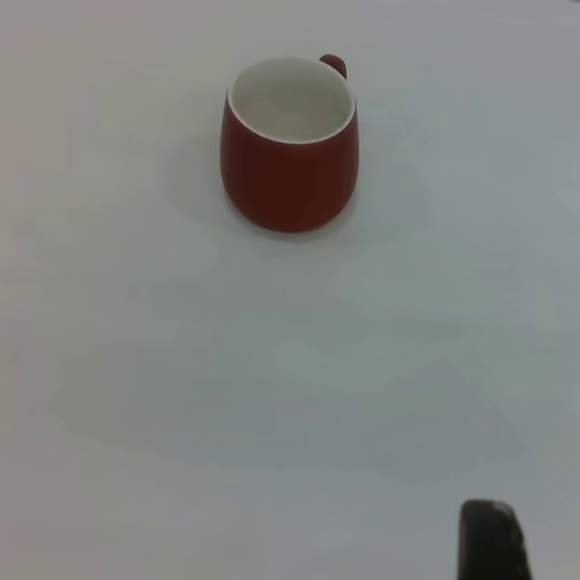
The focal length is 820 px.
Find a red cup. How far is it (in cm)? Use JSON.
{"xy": [290, 121], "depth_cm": 53.1}
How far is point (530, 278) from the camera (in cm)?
53.9
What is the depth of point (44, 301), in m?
0.49
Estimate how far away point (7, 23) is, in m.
0.61
